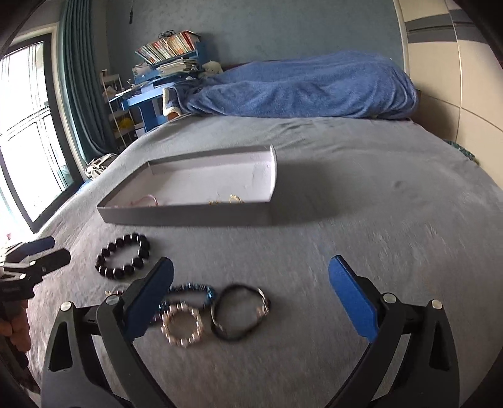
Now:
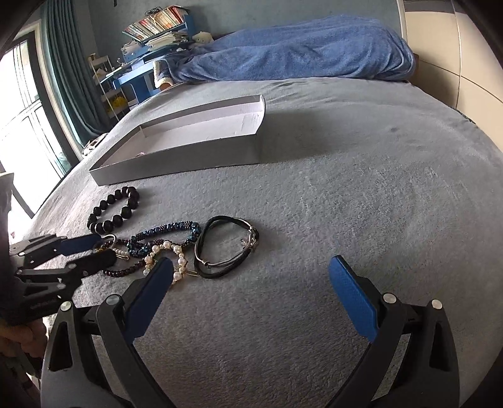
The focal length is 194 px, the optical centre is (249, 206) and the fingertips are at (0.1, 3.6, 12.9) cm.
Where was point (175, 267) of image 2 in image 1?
[193, 328]
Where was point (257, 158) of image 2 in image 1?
[269, 221]
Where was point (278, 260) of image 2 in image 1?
[287, 327]
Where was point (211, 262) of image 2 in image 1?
[227, 327]
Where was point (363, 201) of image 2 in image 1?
[365, 270]
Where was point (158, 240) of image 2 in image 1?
[175, 301]
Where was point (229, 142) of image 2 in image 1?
[242, 206]
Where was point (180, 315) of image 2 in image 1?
[199, 370]
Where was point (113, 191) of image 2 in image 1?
[122, 234]
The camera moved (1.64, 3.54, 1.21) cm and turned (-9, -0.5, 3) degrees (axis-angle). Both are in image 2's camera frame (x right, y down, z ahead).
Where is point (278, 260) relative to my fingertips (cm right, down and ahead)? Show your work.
In image 1: (287, 327)
Lens distortion: too large to triangulate
Estimated depth ≈ 13.1 cm
Right of the camera ≈ 2.0 cm
Down from the camera ≈ 3.8 cm
Offset = (right, down, depth) − fingertips = (2.0, 3.8, 13.1) − (0.1, 3.6, 12.9) = (1.9, 0.2, 0.2) cm
Between the fingers? yes
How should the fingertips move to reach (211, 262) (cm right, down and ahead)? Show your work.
In image 1: (227, 327)
Lens distortion: too large to triangulate
Estimated depth ≈ 13.9 cm
Right of the camera ≈ -2.8 cm
Down from the camera ≈ 4.3 cm
Offset = (right, down, depth) − fingertips = (-2.8, 4.3, 13.9) − (0.1, 3.6, 12.9) = (-2.9, 0.7, 1.0) cm
Between the fingers? maybe
